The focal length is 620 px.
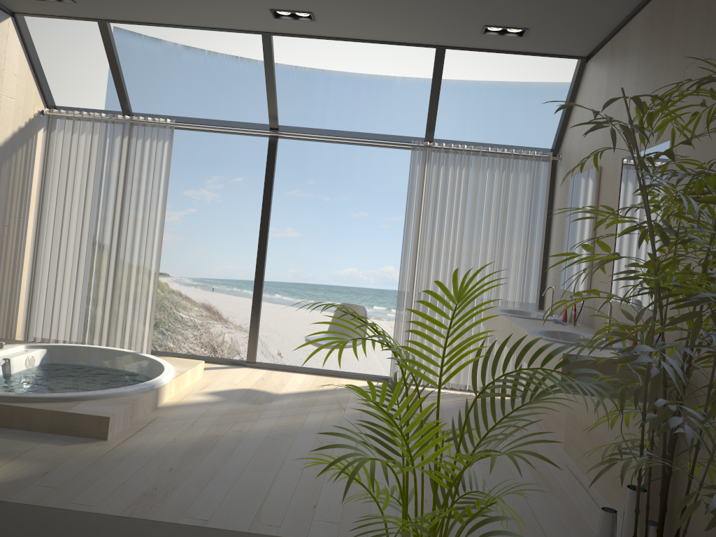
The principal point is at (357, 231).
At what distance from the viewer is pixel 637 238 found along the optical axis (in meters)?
3.42

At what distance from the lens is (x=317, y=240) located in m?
15.7

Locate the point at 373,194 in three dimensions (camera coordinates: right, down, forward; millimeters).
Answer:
(382, -949, 15740)

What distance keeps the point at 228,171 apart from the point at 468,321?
1114 cm

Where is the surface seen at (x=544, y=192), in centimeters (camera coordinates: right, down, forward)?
(158, -33, 525)

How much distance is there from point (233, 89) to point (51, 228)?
10.5 metres

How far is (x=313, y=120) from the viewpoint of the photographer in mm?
15772

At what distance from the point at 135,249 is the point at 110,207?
45cm

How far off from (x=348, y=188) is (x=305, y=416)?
468 inches

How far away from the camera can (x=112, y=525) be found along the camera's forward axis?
2457 millimetres

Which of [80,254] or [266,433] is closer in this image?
[266,433]

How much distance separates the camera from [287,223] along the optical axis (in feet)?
51.4

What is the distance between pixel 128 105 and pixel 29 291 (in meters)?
1.88

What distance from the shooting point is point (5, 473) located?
2753mm

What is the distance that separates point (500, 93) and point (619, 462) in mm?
13286

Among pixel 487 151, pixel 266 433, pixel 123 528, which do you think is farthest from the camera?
pixel 487 151

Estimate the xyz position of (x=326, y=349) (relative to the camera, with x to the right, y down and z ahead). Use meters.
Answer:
(-0.81, 3.01, 15.69)

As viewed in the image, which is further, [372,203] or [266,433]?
[372,203]

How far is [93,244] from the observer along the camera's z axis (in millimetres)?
5495

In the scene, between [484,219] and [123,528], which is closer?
[123,528]

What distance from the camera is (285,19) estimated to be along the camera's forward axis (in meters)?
4.54

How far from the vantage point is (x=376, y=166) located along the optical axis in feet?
51.7

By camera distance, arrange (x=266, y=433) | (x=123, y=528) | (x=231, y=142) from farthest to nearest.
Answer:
(x=231, y=142)
(x=266, y=433)
(x=123, y=528)
